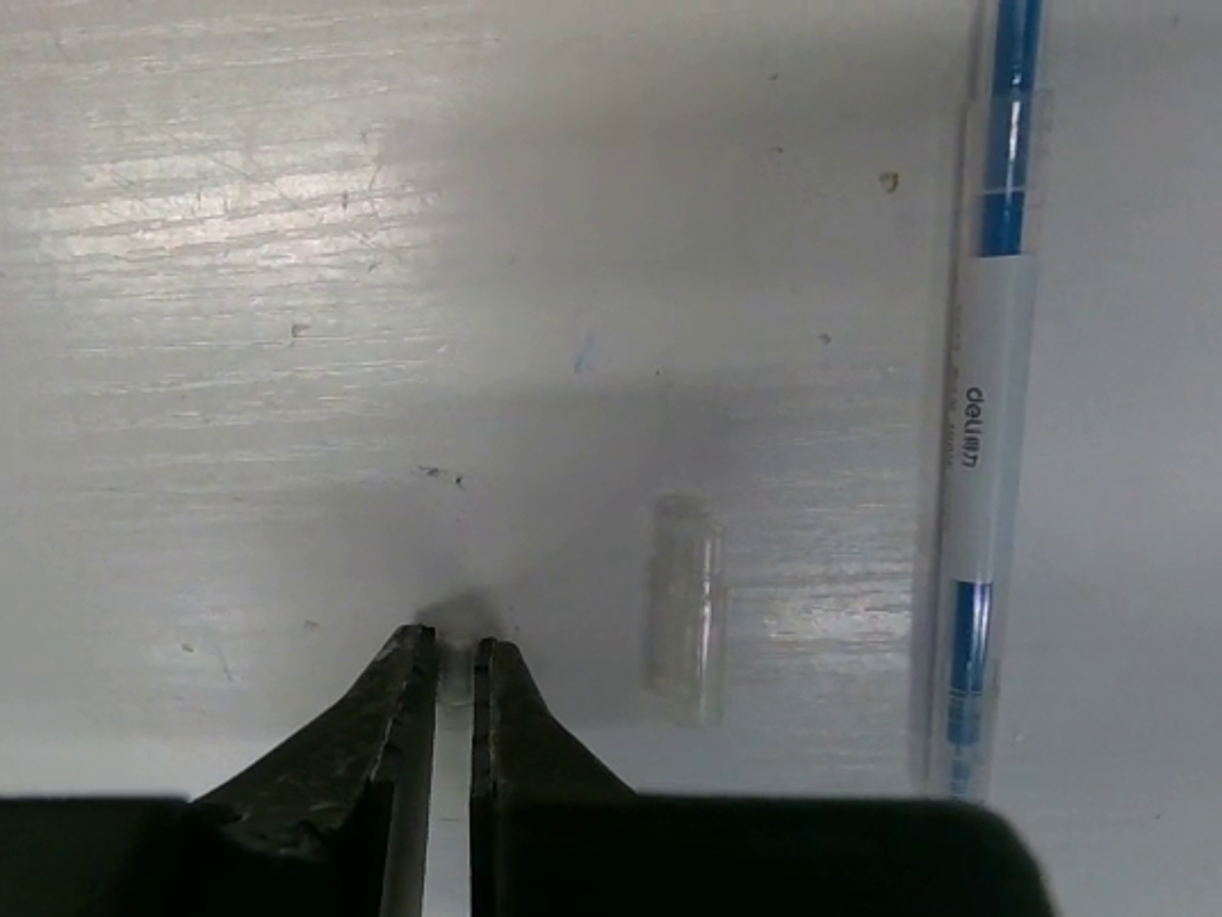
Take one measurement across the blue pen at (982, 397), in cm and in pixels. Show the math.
Real size ≈ 1.1 cm
Endpoints: (946, 395), (1023, 401)
Apparent size = √((1023 - 946)² + (401 - 395)²) = 77 px
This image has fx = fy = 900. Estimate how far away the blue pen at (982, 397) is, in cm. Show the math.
Depth = focal length · real size / apparent size = 900 · 1.1 / 77 = 12.9 cm
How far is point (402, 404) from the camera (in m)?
0.138
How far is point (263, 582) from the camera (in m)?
0.148
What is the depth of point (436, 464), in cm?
14.1
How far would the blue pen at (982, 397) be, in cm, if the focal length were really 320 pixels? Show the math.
Depth = focal length · real size / apparent size = 320 · 1.1 / 77 = 4.6 cm
